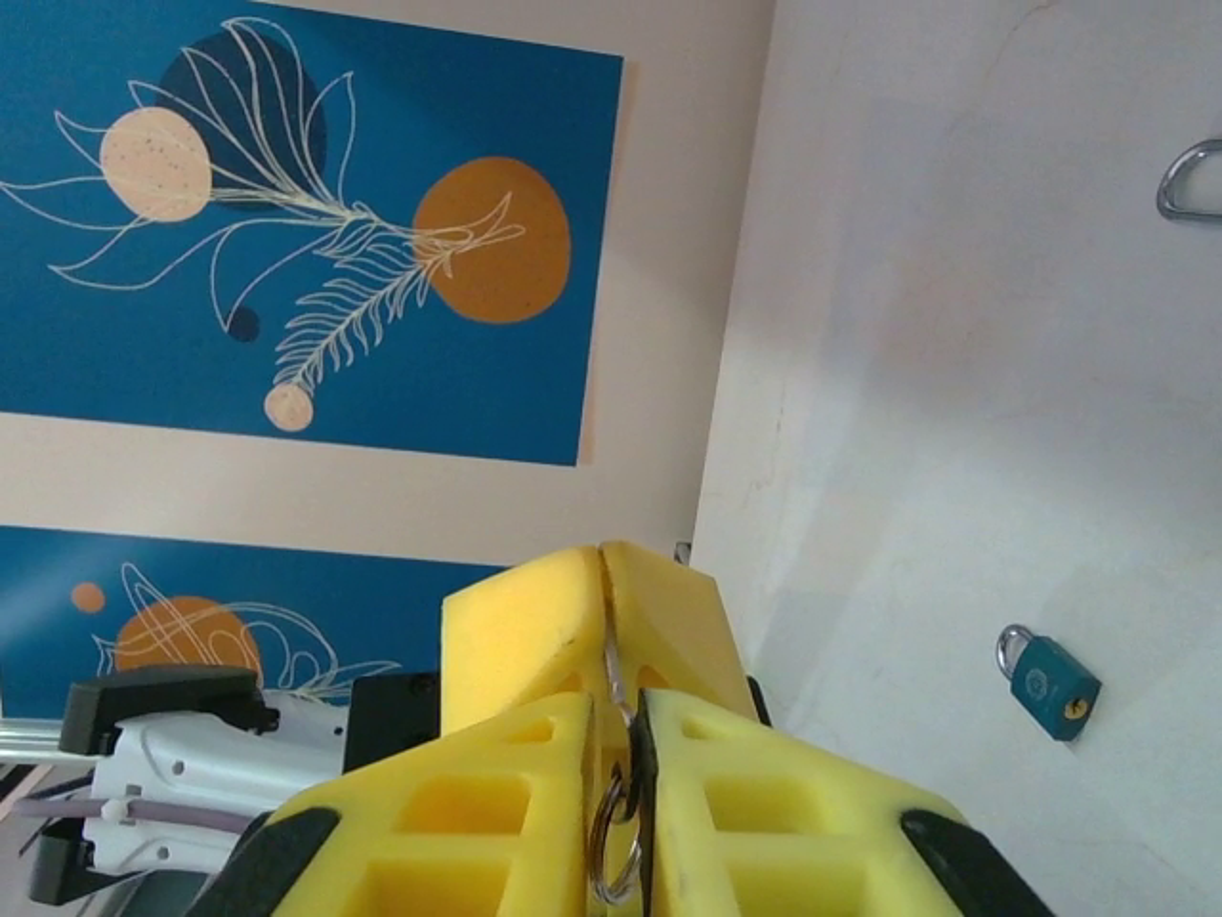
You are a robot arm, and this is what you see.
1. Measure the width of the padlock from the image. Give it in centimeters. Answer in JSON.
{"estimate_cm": 2.4}
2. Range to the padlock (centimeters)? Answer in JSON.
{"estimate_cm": 24.1}
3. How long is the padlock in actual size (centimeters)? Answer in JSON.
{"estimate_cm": 4.4}
